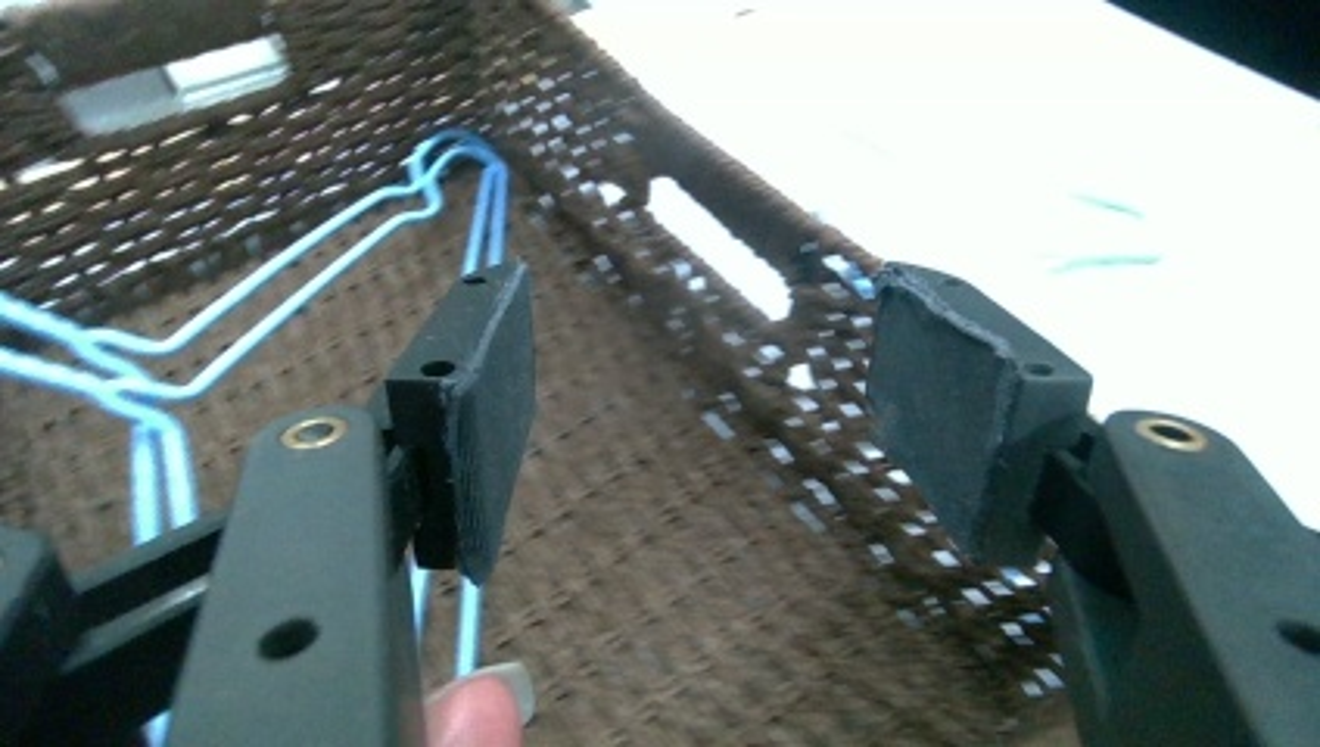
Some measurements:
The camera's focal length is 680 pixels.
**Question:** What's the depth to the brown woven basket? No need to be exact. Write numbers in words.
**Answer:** twenty-five centimetres

